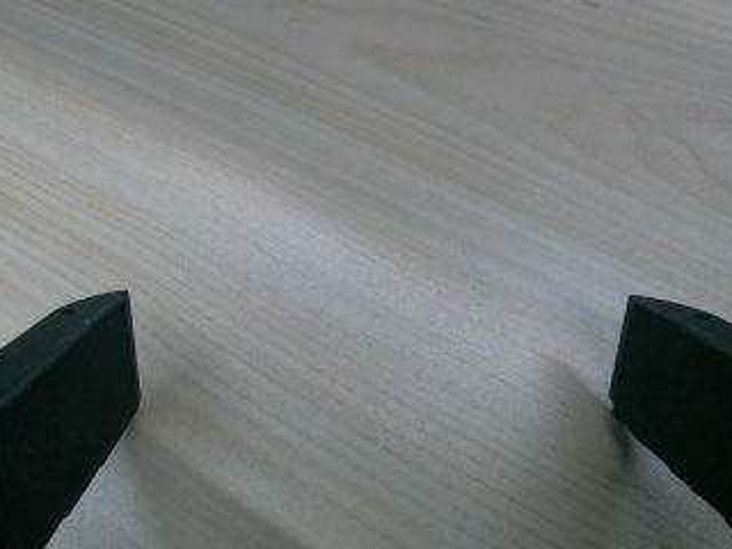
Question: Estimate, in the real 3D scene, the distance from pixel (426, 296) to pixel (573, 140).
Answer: about 2.5 inches

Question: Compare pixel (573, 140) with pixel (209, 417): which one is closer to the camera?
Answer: pixel (209, 417)

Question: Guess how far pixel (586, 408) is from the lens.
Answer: about 4.0 inches

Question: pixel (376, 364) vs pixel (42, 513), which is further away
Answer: pixel (376, 364)

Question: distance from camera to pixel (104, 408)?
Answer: about 2.8 inches

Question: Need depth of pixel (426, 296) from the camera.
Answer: about 4.4 inches

